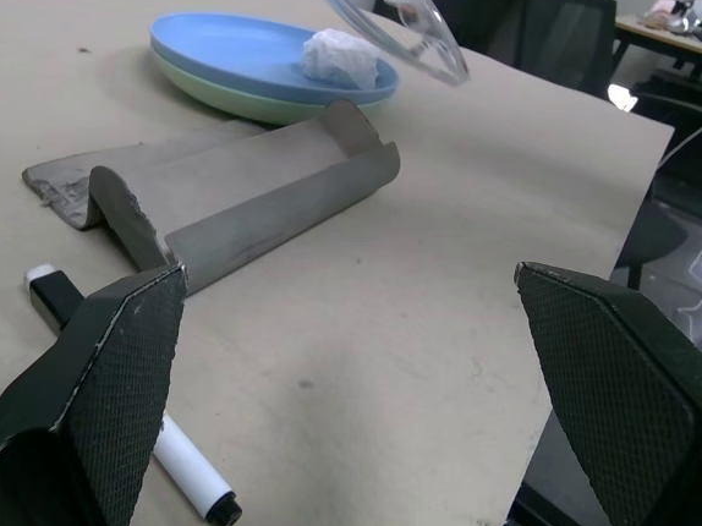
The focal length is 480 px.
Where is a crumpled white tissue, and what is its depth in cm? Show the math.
Pixel: (339, 59)
Edges: (302, 49), (377, 66)
Apparent size = √((377 − 302)² + (66 − 49)²) = 77 px
Actual size ≈ 5.5 cm
Distance = focal length × actual size / apparent size = 480 × 5.5 / 77 = 34.3 cm
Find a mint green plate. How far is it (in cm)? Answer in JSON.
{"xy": [240, 98], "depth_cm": 27.3}
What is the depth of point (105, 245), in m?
0.182
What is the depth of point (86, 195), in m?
0.200
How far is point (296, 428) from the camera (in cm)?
13.7
